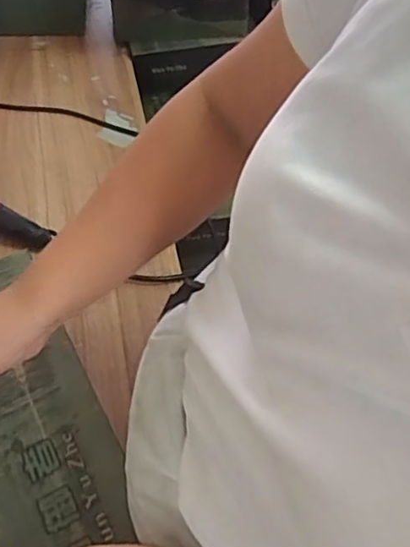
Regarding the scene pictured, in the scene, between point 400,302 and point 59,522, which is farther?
point 59,522

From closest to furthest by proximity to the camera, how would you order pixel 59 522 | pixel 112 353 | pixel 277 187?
1. pixel 277 187
2. pixel 59 522
3. pixel 112 353

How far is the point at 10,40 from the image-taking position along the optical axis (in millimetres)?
1017

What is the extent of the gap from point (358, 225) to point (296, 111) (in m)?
0.070

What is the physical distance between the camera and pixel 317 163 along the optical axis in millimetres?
233

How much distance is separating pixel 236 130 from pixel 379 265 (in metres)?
0.219

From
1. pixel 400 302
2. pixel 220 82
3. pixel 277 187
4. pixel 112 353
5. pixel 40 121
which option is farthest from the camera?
pixel 40 121

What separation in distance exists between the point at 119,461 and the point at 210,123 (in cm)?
27.1

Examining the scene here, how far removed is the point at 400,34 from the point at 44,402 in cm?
41.2

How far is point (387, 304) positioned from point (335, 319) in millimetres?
23

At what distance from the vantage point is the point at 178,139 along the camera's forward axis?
1.332 ft

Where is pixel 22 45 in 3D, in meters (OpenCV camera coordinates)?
(-0.345, -0.430, 1.021)

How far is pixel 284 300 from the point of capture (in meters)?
0.243

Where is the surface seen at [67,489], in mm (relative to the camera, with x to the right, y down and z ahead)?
(-106, 158, 472)

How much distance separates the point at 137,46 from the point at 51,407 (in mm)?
735

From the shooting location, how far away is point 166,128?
406 mm

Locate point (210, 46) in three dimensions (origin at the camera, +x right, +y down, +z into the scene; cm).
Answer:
(1.0, -43.0, 104.7)

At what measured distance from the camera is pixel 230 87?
15.36 inches

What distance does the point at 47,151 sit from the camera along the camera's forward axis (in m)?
0.871

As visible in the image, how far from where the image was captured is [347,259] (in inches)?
8.54

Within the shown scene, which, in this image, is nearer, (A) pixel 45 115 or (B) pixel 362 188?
(B) pixel 362 188

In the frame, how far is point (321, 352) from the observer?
8.90 inches

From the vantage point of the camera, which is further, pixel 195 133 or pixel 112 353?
pixel 112 353
